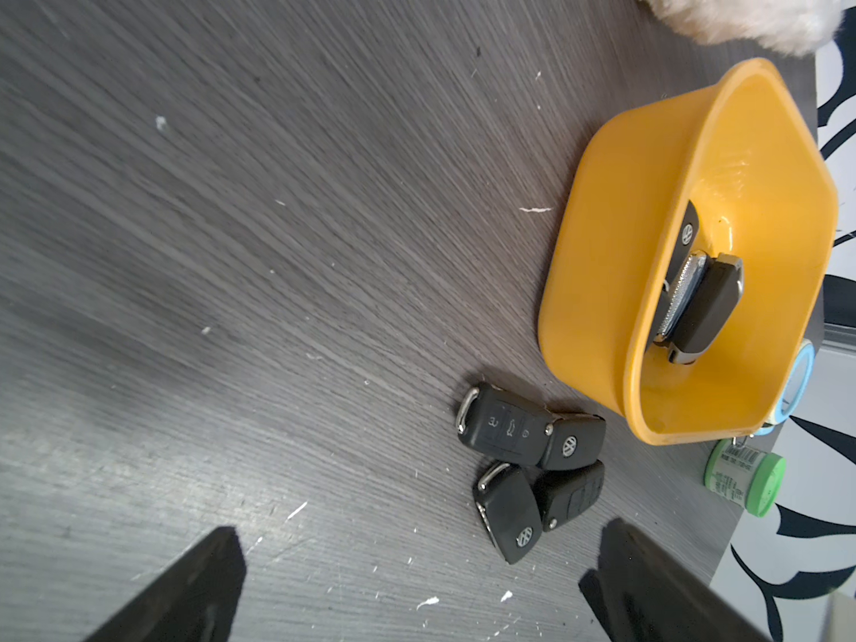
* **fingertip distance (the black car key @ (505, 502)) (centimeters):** 13.8
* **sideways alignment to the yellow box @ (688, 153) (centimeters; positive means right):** +10.5
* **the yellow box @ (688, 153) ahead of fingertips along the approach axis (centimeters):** 10.0
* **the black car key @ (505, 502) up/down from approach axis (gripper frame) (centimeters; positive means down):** +9.1
